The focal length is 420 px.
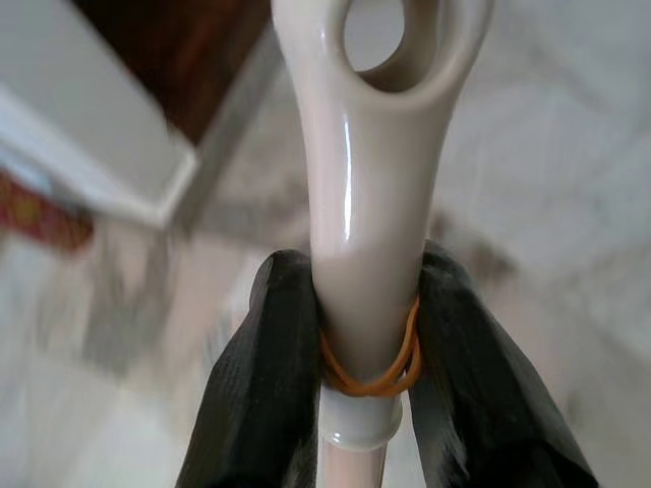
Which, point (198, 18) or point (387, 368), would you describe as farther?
point (198, 18)

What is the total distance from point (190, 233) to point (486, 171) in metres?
0.626

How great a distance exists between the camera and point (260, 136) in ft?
3.096

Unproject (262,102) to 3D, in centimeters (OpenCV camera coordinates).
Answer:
(-15.9, -32.9, 98.0)

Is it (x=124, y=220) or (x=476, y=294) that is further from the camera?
(x=124, y=220)

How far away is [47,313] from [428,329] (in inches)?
41.94

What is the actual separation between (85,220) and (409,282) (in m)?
1.050

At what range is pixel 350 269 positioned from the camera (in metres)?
0.070

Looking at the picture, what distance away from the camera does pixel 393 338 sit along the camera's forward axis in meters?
0.077

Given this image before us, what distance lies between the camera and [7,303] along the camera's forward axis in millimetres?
938

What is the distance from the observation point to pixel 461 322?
0.067m

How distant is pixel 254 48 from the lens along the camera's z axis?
0.909m

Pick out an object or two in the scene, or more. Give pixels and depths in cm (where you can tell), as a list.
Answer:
- glossy cream plastic handle (376, 151): 6.1 cm
- orange rubber band (370, 388)

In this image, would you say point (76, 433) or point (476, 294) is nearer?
point (476, 294)

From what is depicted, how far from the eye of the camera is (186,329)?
2.694 feet

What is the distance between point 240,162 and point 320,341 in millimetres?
902

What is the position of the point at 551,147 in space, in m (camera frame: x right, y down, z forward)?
(0.438, -0.184, 0.819)

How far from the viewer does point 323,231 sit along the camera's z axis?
0.073m
